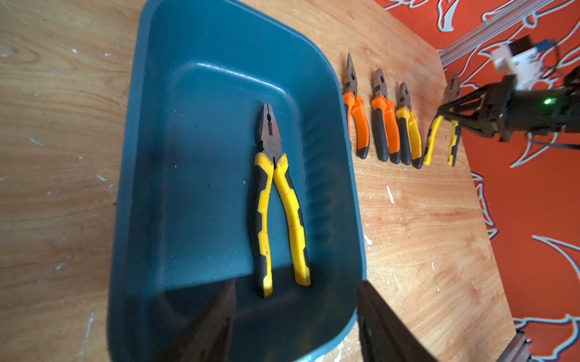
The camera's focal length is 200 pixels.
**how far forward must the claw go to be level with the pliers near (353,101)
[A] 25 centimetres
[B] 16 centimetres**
[A]

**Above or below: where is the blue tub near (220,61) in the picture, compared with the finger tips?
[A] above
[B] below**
[A]

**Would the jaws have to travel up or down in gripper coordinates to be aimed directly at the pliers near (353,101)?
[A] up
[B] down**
[A]

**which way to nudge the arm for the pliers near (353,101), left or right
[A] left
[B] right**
[B]

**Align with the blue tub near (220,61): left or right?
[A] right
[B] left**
[B]

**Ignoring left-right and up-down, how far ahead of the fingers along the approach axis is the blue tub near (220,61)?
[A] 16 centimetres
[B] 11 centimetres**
[A]

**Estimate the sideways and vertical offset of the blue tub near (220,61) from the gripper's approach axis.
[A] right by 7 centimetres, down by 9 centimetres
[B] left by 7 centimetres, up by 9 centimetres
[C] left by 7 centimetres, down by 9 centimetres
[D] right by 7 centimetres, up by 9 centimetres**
[B]

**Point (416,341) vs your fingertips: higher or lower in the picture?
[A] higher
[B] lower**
[B]

